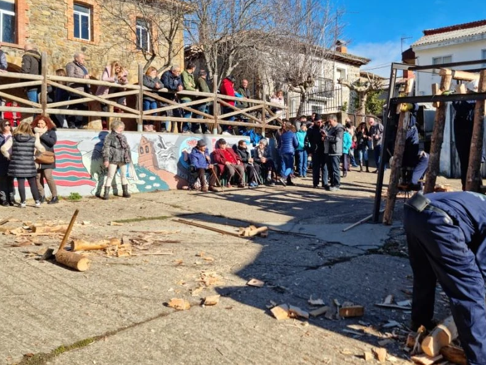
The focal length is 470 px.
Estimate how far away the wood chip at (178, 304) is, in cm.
401.6
